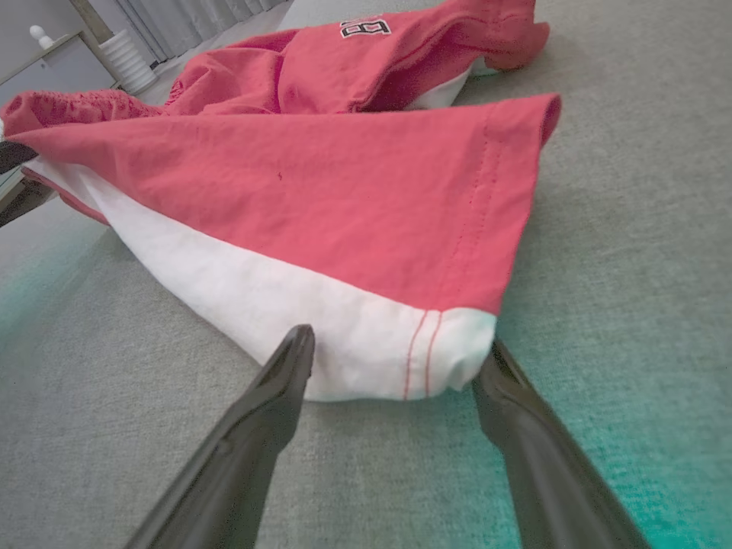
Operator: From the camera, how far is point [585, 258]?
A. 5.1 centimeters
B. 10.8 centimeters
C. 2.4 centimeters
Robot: B. 10.8 centimeters
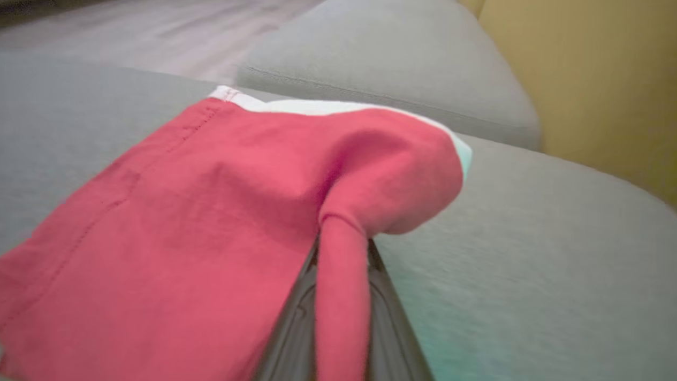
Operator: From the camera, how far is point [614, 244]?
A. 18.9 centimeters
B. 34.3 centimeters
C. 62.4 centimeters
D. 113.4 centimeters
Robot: A. 18.9 centimeters
